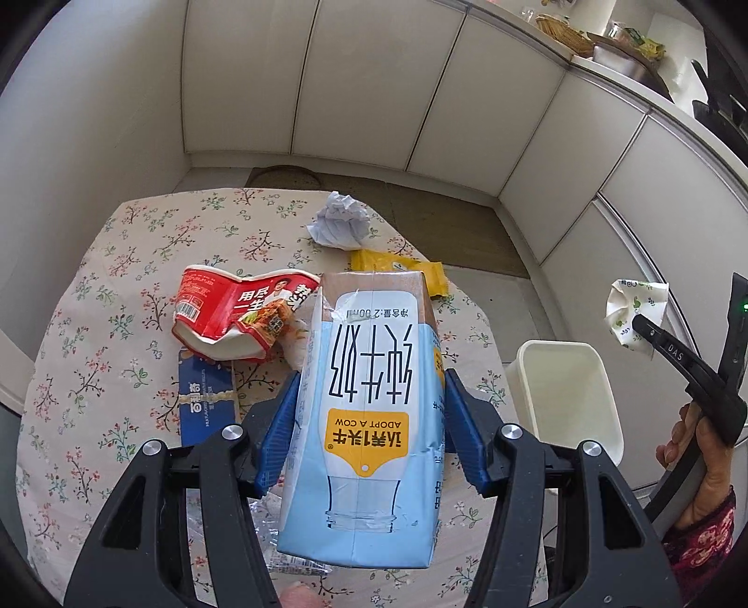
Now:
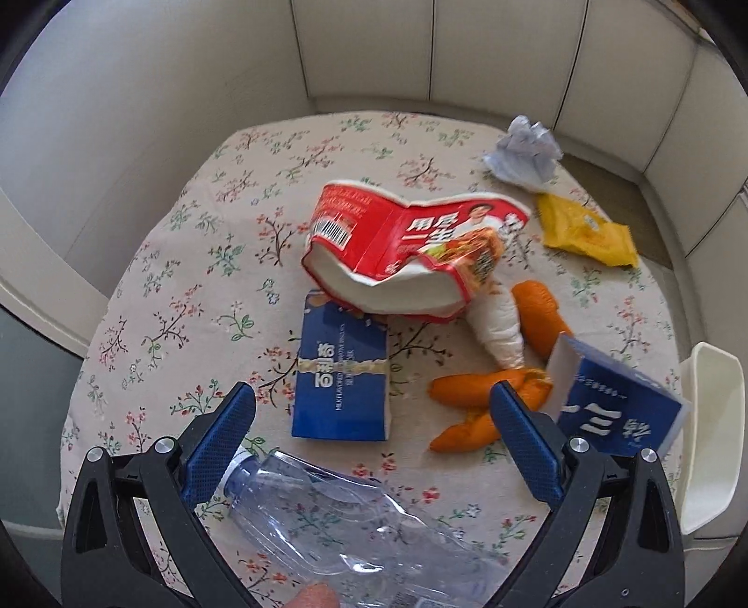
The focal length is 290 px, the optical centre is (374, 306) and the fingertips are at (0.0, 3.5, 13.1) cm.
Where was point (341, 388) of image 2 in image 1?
[207, 412]
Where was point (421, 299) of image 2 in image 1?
[241, 350]
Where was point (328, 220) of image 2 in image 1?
[185, 302]
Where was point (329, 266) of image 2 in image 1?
[187, 333]
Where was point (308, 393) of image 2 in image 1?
[187, 418]
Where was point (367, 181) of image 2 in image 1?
[218, 258]
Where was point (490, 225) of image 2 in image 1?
[283, 296]
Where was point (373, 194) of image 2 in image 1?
[217, 275]
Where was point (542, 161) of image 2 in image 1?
[355, 224]
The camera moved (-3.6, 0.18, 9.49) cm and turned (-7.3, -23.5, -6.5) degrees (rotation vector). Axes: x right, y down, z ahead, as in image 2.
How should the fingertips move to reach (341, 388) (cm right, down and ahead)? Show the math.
Same point in image 1: (207, 412)
Lens distortion: too large to triangulate
Depth: about 16.1 cm
Right of the camera: about -1.9 cm
Down from the camera: about 4.8 cm
From the fingertips = (right, down, depth) - fingertips = (-1.9, 4.8, 16.1) - (0.0, 3.5, 13.1) = (-1.9, 1.3, 3.0) cm
Is that point where the fingertips would close? no
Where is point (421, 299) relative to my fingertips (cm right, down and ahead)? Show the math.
Same point in image 1: (241, 350)
Lens distortion: too large to triangulate
Depth: about 13.7 cm
Right of the camera = (x - centre x) * depth / focal length = (421 - 374) * 13.7 / 290 = 2.2 cm
Down from the camera = (y - centre y) * depth / focal length = (299 - 306) * 13.7 / 290 = -0.3 cm
From the fingertips = (right, down, depth) - fingertips = (2.2, -0.3, 13.7) - (0.0, 3.5, 13.1) = (2.2, -3.8, 0.6) cm
Is that point where the fingertips would close? no
